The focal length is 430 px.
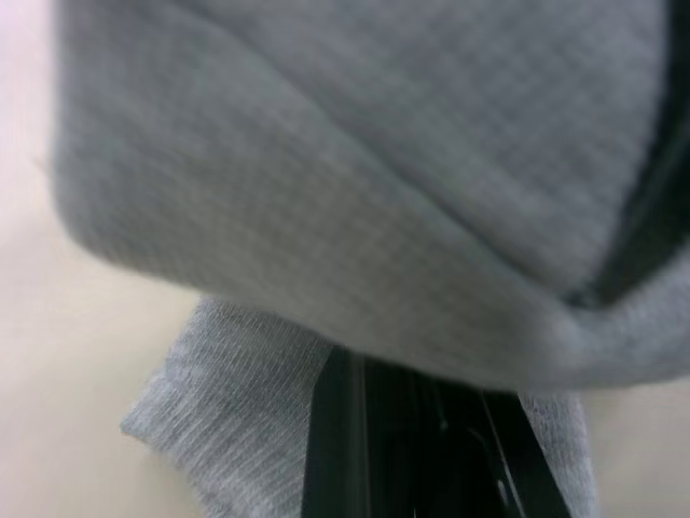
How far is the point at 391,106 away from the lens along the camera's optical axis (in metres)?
0.071

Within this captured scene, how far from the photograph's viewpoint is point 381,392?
0.199ft

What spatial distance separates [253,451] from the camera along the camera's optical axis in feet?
0.259

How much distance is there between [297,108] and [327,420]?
0.162ft

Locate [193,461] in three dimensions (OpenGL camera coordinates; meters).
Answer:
(-0.028, -0.038, -0.078)

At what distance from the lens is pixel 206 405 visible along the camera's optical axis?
0.261 feet

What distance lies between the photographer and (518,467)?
0.055 metres

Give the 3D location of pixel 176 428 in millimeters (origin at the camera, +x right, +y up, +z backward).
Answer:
(-31, -32, -79)

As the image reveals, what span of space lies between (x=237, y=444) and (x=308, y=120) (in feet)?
0.197

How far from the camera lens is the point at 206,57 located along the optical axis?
0.234ft

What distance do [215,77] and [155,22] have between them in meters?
0.013

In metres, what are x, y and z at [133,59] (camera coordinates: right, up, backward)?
(-0.037, 0.034, -0.073)

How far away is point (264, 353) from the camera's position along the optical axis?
83 mm

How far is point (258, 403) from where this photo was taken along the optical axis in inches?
3.18

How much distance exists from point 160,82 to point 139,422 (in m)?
0.063

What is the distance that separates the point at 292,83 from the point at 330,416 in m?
0.053

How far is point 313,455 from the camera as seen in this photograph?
0.059 metres
